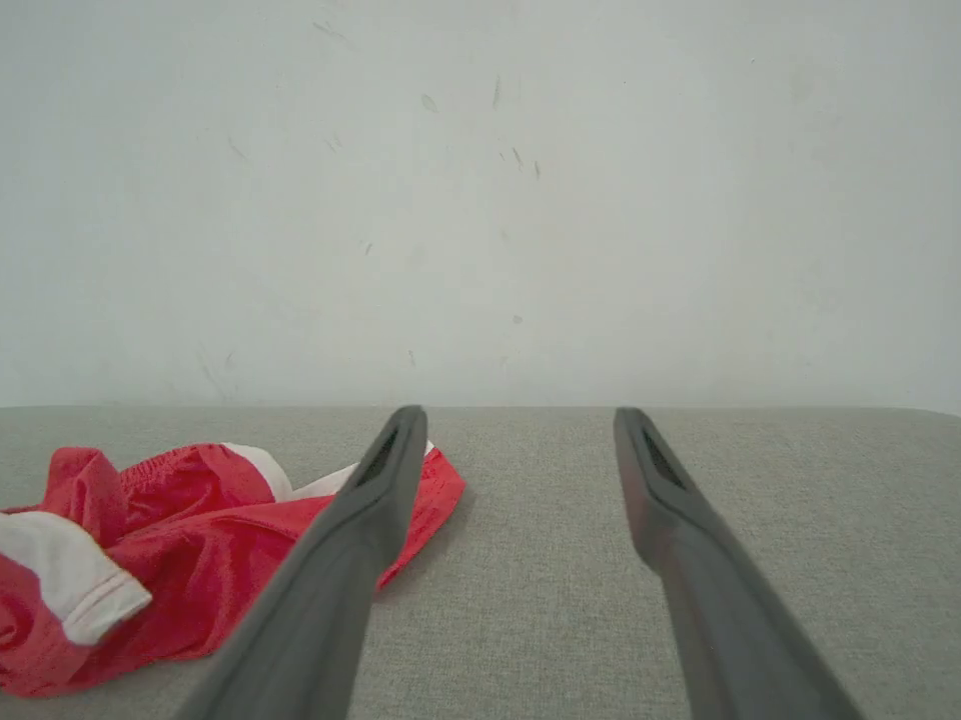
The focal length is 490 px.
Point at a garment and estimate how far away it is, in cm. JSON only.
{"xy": [95, 583], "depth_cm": 19.6}
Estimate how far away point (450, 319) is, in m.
0.536
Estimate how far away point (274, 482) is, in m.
0.277
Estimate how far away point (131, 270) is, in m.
0.538
